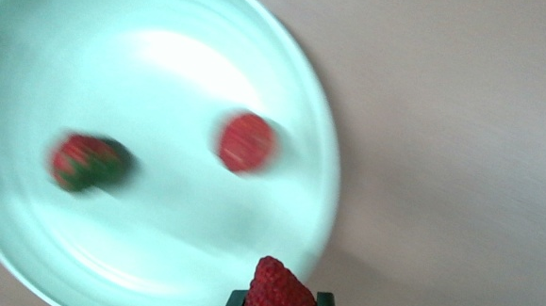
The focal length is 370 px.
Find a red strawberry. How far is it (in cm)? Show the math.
Location: (248, 139)
Opposite edges: (224, 164), (266, 122)
Size in pixels = √((266 − 224)² + (164 − 122)²) = 59 px
True size ≈ 2.8 cm
Distance from the camera = focal length × true size ÷ size in pixels = 370 × 2.8 ÷ 59 = 17.6 cm
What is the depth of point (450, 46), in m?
0.176
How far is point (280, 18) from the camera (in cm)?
18.0
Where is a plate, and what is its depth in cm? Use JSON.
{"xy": [139, 53], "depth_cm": 18.7}
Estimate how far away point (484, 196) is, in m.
0.194
